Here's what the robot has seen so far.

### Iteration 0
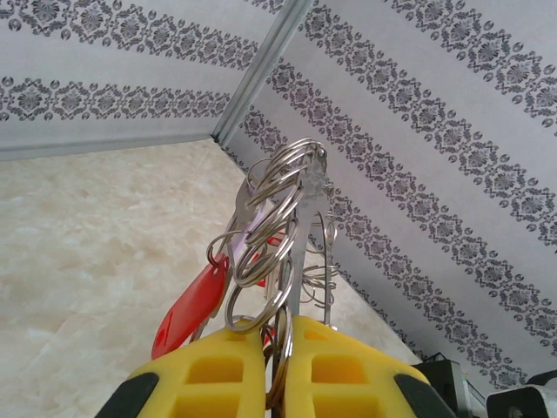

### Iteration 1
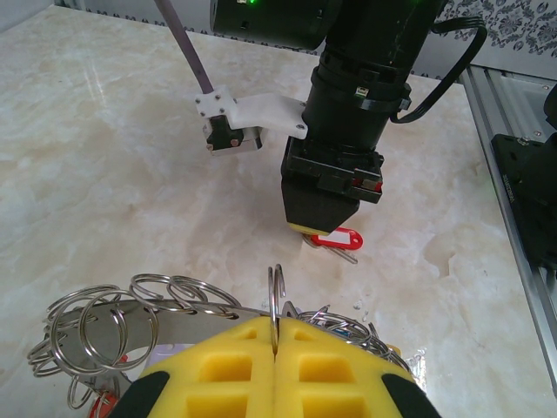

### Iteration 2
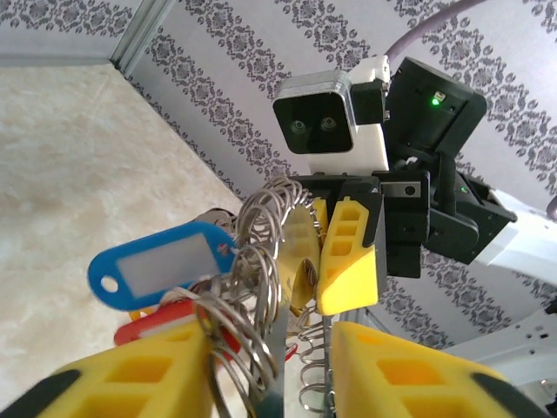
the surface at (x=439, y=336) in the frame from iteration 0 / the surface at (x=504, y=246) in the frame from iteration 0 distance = 0.24 m.
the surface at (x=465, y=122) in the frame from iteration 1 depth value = 0.46 m.
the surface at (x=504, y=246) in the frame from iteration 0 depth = 0.63 m.
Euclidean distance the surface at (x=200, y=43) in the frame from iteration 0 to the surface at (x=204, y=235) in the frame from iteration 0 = 0.36 m.
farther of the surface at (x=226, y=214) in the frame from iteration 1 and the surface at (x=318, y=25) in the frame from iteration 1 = The surface at (x=226, y=214) in the frame from iteration 1.
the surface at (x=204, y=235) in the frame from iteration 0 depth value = 0.59 m.
